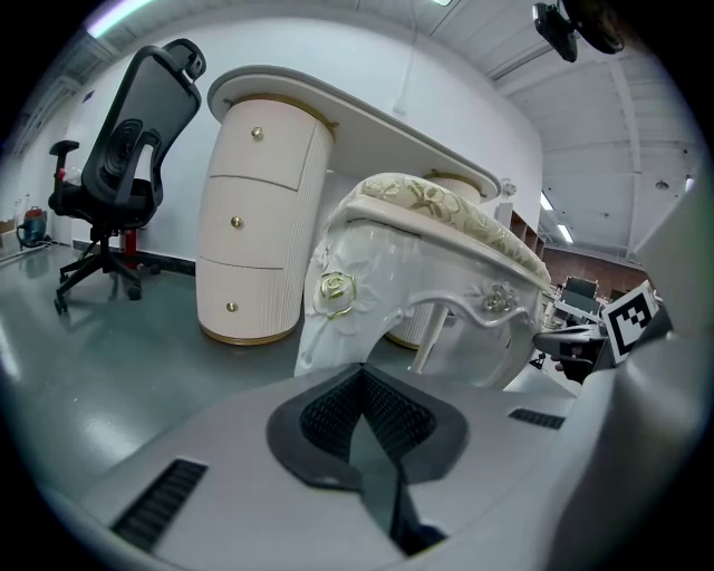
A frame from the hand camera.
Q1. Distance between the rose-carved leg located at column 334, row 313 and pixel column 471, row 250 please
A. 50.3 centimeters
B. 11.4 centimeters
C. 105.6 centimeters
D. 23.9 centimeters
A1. B

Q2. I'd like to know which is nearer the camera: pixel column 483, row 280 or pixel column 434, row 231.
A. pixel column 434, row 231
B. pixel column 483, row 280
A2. A

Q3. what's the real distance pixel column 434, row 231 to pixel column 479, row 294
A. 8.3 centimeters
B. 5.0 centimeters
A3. A

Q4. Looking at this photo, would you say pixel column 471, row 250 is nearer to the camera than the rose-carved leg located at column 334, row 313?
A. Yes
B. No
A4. B

